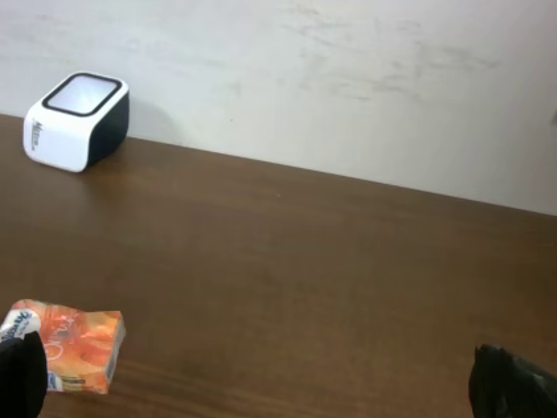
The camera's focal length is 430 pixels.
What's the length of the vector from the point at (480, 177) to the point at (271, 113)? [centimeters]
31.0
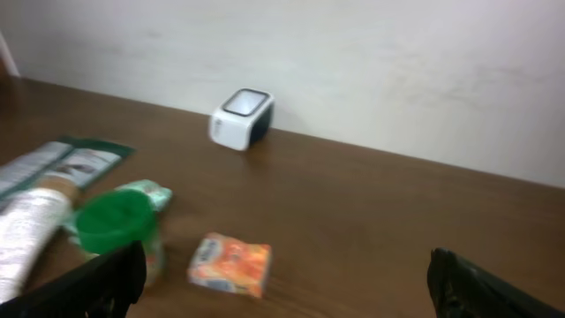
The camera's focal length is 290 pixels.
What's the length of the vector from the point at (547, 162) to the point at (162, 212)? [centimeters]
66.9
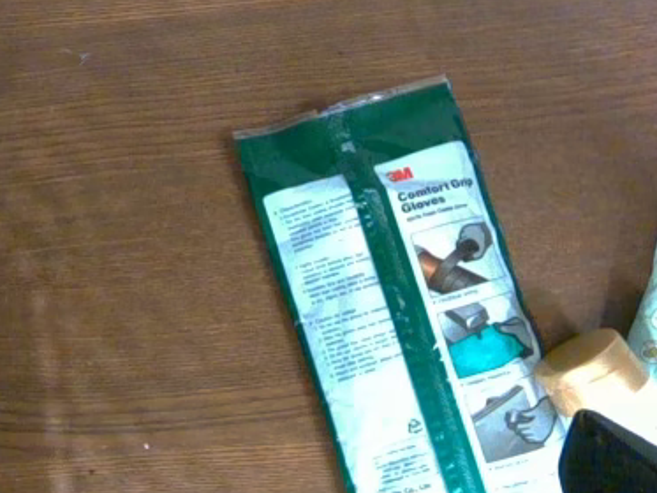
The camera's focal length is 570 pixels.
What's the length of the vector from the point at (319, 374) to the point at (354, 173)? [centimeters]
12.2
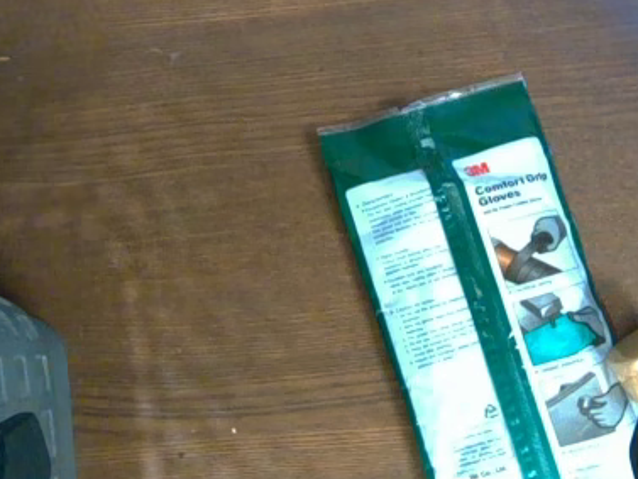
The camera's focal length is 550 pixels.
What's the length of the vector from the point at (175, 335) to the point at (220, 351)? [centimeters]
3.2
